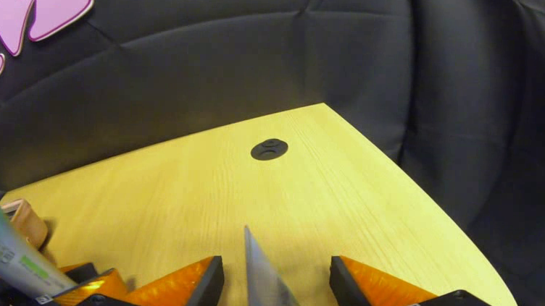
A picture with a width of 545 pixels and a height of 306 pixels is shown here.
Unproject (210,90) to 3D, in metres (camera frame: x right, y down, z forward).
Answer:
(-0.109, -0.127, 0.388)

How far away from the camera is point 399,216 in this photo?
181 mm

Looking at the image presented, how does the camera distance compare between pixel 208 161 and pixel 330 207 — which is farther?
pixel 208 161

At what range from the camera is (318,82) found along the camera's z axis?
42.6 cm

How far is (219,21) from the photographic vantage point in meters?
0.310

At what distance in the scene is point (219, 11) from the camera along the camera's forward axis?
298 millimetres

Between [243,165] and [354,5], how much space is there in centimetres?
38.9

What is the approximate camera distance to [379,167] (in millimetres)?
249

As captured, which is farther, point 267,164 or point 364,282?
point 267,164

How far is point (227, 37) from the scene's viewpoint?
33.3cm

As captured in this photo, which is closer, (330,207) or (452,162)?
(330,207)

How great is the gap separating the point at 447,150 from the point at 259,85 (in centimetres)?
44.1

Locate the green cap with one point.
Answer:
(268, 294)

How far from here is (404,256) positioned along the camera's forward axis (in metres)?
0.145

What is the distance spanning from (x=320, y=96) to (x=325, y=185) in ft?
0.876

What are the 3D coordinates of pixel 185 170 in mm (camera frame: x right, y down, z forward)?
(-130, 29, 332)

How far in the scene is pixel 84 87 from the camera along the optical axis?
0.302 meters

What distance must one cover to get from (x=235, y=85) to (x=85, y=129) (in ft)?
1.070
